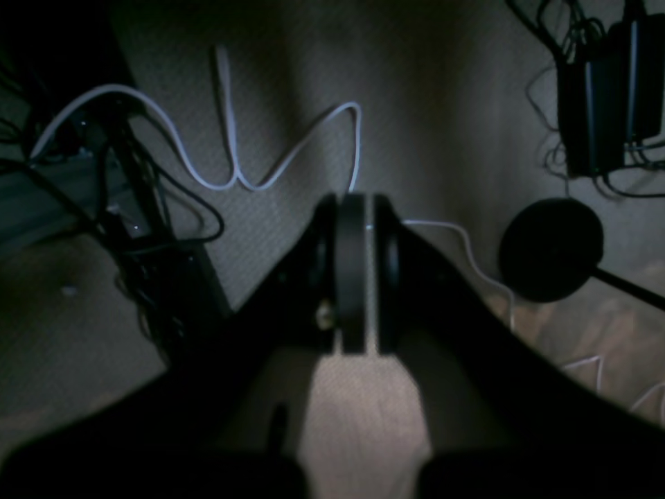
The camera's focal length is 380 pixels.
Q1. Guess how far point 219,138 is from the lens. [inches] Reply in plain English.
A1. The camera sees point 219,138 at a depth of 23.7in.

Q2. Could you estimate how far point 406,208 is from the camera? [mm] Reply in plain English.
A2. From the viewpoint of this photo, point 406,208 is 674mm away.

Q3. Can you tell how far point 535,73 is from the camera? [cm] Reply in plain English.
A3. Point 535,73 sits 62.5cm from the camera.

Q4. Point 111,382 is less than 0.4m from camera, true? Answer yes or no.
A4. No.

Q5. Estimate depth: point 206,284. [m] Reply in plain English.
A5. Looking through the camera, point 206,284 is about 0.622m away.

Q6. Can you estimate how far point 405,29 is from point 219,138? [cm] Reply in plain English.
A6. Between point 219,138 and point 405,29, the distance is 33.3cm.

